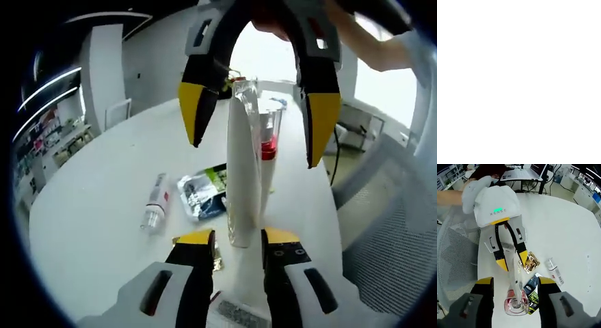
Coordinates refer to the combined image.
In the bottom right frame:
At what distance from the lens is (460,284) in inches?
7.78

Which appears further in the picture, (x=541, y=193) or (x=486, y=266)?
(x=541, y=193)

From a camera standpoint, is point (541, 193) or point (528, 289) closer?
point (528, 289)

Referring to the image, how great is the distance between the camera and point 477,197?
6.2 cm

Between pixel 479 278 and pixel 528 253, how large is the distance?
0.734 ft

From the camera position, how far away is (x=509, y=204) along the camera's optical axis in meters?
0.073

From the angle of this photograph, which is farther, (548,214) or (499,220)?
(548,214)

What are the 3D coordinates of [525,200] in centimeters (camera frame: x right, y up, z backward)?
(4.4, 28.3, -38.3)

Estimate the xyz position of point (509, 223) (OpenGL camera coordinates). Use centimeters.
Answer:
(-2.0, 4.7, -14.3)

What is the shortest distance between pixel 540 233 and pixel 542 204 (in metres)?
0.216

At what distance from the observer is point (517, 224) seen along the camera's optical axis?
14.9cm

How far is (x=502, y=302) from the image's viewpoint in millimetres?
211

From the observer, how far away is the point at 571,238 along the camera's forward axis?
313 mm

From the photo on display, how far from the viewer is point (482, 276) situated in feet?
0.793

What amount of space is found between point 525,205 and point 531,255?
28.1 centimetres

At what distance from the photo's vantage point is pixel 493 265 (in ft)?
0.846

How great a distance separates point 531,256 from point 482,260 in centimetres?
19.7
